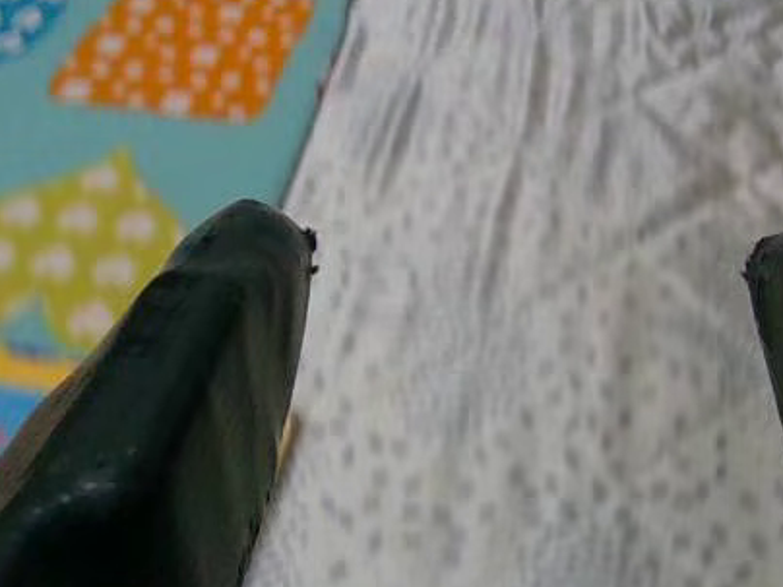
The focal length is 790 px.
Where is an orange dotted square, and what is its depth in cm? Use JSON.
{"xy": [183, 45], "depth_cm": 49.7}
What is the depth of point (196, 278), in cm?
7.4
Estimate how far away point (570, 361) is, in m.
0.364
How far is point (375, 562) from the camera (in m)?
0.300
